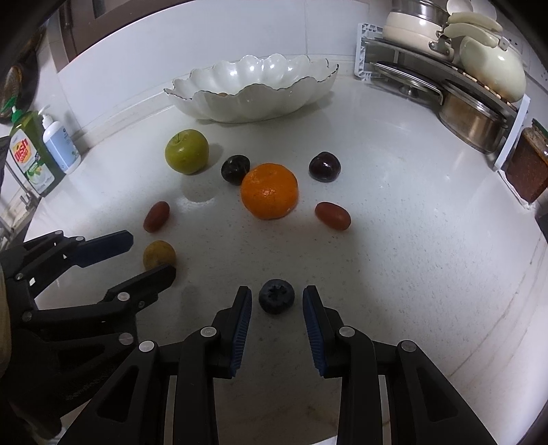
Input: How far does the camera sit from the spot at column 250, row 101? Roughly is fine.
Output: 21 cm
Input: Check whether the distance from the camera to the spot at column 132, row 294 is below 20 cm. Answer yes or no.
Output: yes
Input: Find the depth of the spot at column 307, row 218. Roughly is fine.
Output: 17 cm
